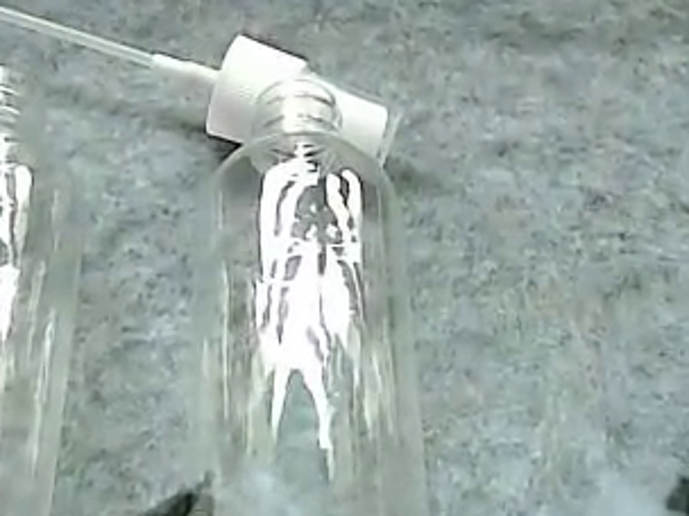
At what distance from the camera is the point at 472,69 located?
0.262 meters

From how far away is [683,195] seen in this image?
24.6 centimetres

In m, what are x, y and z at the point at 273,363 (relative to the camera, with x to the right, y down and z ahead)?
(-0.013, 0.018, 0.178)

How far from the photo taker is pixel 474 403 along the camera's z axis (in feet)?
0.683

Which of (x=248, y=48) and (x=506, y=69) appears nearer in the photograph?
(x=248, y=48)

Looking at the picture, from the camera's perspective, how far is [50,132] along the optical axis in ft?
0.776

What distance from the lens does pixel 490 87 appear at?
259mm

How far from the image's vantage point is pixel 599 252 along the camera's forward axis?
0.234 meters

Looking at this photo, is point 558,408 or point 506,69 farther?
point 506,69

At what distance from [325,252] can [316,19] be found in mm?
98

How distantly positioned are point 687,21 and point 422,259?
107 millimetres

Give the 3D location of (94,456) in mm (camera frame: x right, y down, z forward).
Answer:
(-48, 38, 193)

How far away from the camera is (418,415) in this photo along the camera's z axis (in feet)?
0.674

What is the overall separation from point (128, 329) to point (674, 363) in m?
0.115

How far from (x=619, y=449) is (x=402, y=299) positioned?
54mm

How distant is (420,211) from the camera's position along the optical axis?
235 millimetres

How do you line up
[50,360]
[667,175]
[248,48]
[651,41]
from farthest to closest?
[651,41]
[667,175]
[248,48]
[50,360]

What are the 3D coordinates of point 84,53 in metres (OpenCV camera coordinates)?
(-0.063, -0.050, 0.252)

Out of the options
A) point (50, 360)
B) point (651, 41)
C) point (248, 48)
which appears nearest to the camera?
point (50, 360)

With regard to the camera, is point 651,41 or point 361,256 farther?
point 651,41

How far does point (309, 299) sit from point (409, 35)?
0.351 ft

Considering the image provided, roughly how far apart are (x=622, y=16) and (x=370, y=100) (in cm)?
7.4

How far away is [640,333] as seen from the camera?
0.222 m
